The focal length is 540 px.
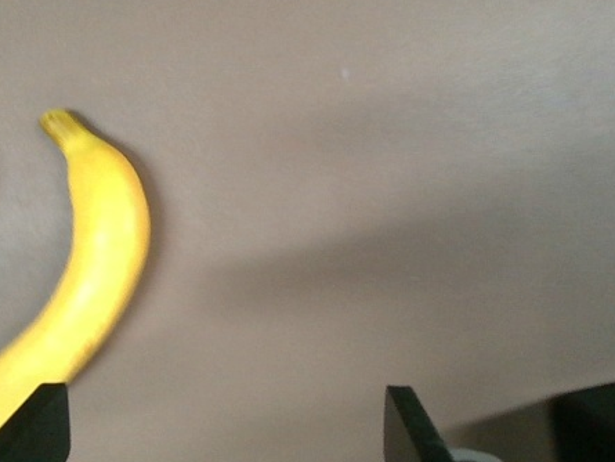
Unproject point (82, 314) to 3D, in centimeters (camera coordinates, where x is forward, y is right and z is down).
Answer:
(26.3, -11.4, 4.2)

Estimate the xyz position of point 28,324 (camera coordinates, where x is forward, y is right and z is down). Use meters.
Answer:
(0.296, -0.161, 0.054)

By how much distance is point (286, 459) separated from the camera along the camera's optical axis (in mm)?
322

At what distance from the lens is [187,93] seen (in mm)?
292

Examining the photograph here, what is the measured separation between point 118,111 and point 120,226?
6.9 cm

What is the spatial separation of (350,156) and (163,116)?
10.7 cm

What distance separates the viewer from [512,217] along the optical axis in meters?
0.320

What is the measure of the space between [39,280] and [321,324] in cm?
16.4

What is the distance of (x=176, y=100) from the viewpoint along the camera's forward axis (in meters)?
0.292

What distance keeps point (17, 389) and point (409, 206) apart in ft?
0.764

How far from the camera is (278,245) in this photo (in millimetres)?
307

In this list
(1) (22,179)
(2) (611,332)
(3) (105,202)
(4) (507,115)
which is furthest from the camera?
(2) (611,332)

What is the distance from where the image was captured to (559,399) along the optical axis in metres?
0.336

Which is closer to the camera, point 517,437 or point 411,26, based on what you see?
point 411,26

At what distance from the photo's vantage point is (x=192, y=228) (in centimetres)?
30.1

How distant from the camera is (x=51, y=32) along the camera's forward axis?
0.917ft

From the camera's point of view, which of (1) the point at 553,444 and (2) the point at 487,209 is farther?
(1) the point at 553,444

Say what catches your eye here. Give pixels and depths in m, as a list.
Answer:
- banana (71,289): 0.263 m
